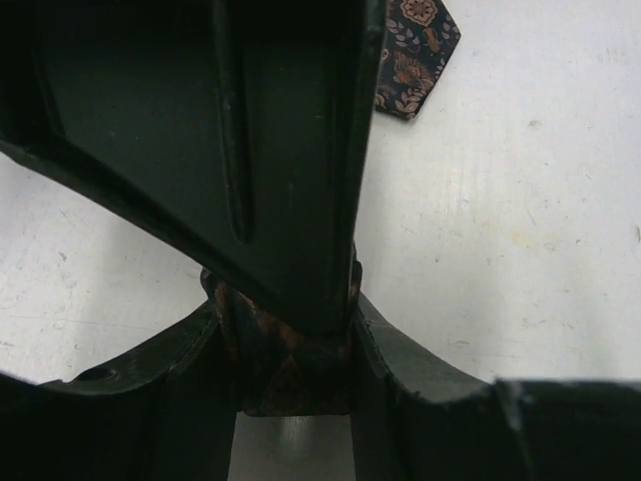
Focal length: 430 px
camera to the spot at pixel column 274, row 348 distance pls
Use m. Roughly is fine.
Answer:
0.11
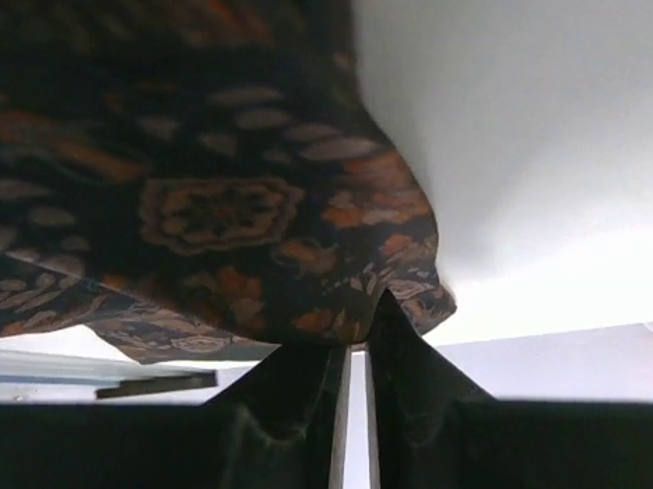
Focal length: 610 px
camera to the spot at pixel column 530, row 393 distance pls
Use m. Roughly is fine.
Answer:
0.34
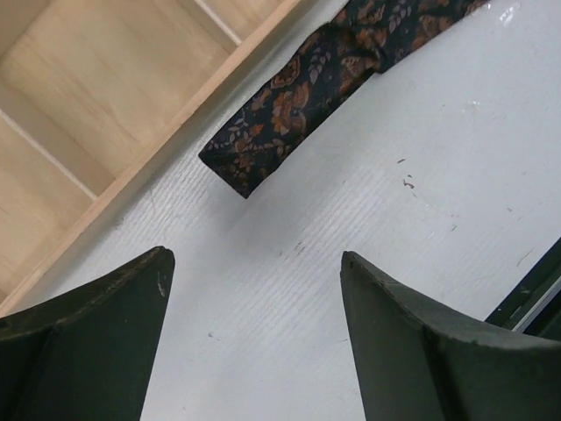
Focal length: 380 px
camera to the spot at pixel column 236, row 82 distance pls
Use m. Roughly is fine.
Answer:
0.22
